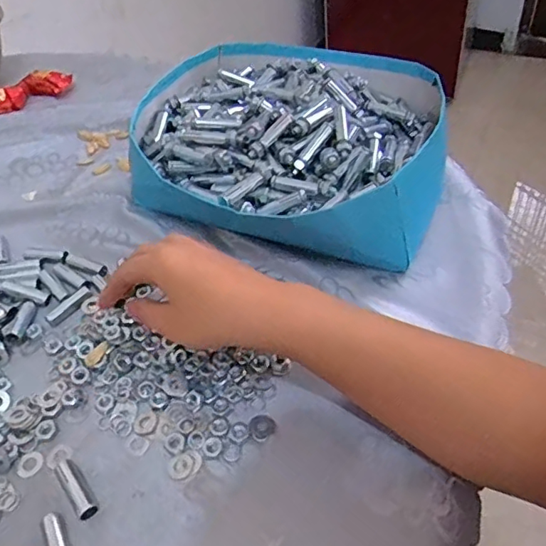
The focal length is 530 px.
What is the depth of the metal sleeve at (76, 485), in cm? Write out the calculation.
Edge pixels: (60, 459), (91, 517)
Actual size ≈ 4.1 cm
Size in pixels = √((91 - 60)² + (517 - 459)²) = 66 px
Distance = focal length × actual size / size in pixels = 530 × 4.1 / 66 = 32.9 cm
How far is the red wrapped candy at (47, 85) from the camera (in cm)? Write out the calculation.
Edge pixels: (20, 81), (73, 85)
Actual size ≈ 7.2 cm
Size in pixels = √((73 - 20)² + (85 - 81)²) = 53 px
Distance = focal length × actual size / size in pixels = 530 × 7.2 / 53 = 72.0 cm
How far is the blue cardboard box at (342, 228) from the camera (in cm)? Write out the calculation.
Edge pixels: (138, 103), (443, 182)
Actual size ≈ 31.5 cm
Size in pixels = √((443 - 138)² + (182 - 103)²) = 315 px
Distance = focal length × actual size / size in pixels = 530 × 31.5 / 315 = 53.0 cm
